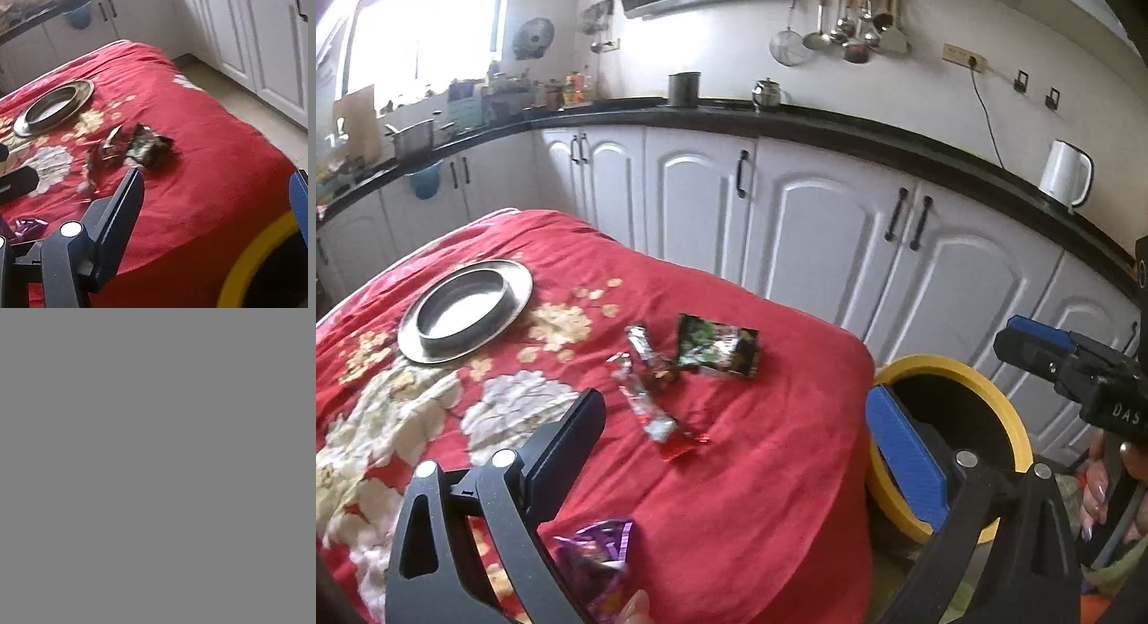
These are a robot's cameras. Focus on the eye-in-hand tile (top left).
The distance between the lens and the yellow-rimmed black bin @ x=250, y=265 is 25.5 centimeters.
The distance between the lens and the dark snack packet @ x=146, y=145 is 34.5 centimeters.
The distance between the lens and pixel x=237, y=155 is 30.2 centimeters.
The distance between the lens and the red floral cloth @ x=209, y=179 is 28.9 centimeters.
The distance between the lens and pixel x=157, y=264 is 24.5 centimeters.
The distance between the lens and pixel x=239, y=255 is 26.0 centimeters.
